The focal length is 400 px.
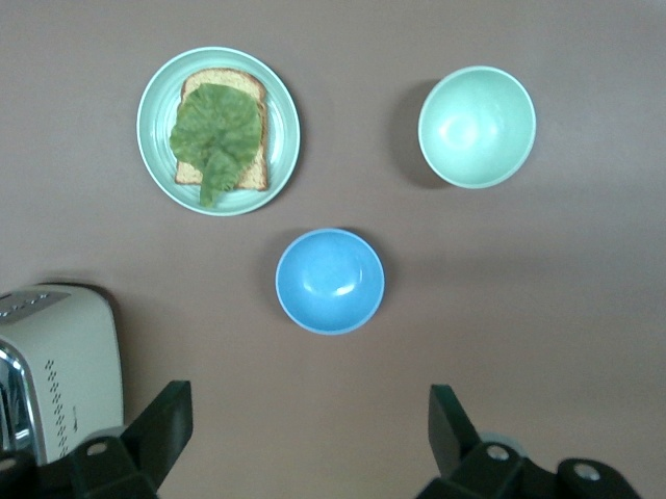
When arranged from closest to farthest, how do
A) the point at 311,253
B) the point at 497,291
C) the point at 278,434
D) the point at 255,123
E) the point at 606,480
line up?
the point at 606,480 → the point at 255,123 → the point at 311,253 → the point at 497,291 → the point at 278,434

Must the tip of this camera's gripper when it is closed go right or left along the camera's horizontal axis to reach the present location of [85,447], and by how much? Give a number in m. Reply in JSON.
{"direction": "left", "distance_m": 0.055}

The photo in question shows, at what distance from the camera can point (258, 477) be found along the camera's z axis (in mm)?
620

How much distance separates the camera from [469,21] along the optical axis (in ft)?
1.602

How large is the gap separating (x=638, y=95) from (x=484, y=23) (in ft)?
0.715

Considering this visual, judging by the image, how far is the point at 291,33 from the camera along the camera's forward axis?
0.490m

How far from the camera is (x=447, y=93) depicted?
1.571ft

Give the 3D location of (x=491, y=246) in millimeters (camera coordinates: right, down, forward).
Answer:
(211, -10, 547)

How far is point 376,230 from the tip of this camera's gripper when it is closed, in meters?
0.395

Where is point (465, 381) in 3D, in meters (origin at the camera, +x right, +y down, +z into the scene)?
(0.189, 0.186, 0.587)

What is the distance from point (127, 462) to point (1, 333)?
1.328 ft

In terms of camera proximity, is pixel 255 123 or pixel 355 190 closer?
pixel 255 123

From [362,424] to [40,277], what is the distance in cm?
50.3

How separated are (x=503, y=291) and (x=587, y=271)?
0.119 meters

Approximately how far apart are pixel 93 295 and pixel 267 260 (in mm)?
234

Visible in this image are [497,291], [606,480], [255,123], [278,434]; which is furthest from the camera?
[278,434]

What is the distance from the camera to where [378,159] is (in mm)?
522

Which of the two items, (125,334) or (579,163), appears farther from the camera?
(125,334)

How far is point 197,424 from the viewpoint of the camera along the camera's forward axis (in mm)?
601

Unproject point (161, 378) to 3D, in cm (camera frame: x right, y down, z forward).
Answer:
(-25.5, 18.3, 58.5)

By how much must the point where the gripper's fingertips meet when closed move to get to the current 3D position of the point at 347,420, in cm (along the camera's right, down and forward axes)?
(2.6, 18.7, 43.6)

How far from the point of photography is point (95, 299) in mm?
526

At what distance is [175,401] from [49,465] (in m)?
0.037

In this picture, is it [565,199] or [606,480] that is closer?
[606,480]

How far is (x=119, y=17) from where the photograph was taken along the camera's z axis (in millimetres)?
485

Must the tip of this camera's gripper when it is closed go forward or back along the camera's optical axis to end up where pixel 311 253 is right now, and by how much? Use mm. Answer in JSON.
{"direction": "forward", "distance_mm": 355}

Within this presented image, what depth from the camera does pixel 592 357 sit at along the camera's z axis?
581mm
